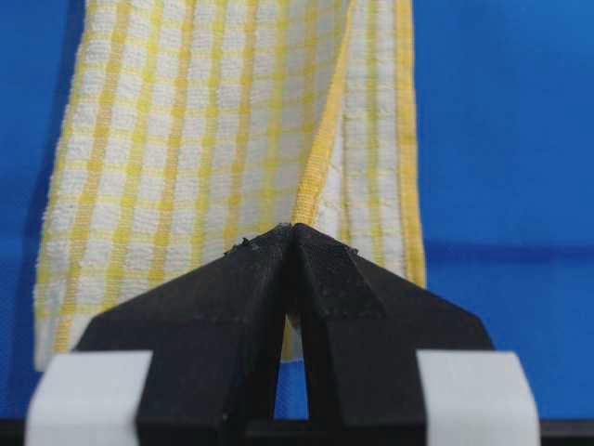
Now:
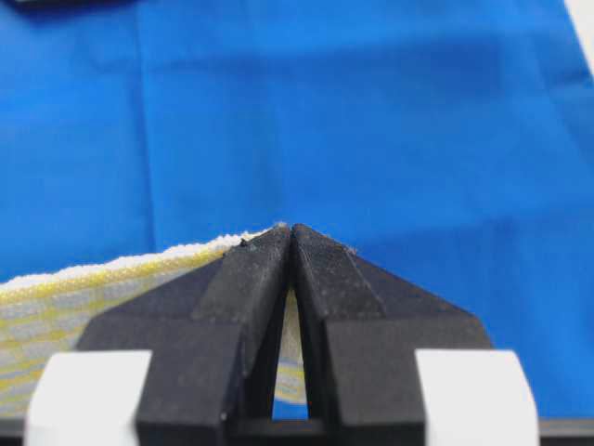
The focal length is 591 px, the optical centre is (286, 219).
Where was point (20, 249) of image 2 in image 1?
out of view
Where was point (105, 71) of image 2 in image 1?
out of view
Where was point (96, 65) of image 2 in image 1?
out of view
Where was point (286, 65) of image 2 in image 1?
out of view
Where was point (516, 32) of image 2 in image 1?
out of view
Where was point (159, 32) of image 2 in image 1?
out of view
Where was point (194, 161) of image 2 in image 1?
out of view
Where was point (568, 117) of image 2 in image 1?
out of view
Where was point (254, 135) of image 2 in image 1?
out of view
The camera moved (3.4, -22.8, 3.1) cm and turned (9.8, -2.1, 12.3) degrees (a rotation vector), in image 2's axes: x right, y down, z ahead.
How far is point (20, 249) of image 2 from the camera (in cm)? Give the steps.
Same point in image 1: out of view, so can't triangulate
Depth ≈ 33.2 cm
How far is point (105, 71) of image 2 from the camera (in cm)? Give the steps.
Same point in image 1: out of view, so can't triangulate
Depth ≈ 39.4 cm
